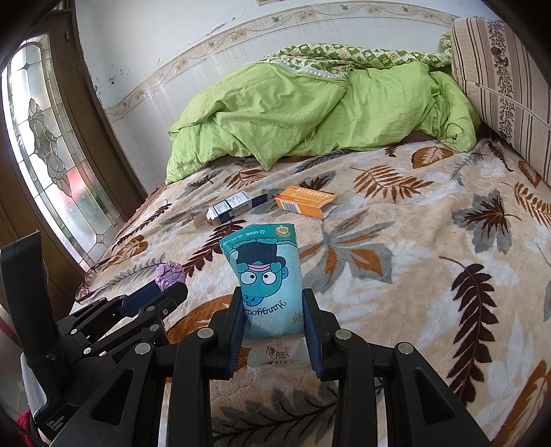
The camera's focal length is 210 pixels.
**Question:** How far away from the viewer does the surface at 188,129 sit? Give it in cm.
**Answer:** Looks like 62.0 cm.

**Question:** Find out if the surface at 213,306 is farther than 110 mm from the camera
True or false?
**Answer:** True.

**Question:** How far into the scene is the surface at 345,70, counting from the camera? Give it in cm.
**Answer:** It's 46.4 cm away.

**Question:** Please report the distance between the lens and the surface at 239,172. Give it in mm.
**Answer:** 570 mm or so.

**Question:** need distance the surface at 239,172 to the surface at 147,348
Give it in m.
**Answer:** It comes to 0.557 m.

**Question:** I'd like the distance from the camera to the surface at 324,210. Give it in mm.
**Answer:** The surface at 324,210 sits about 329 mm away.

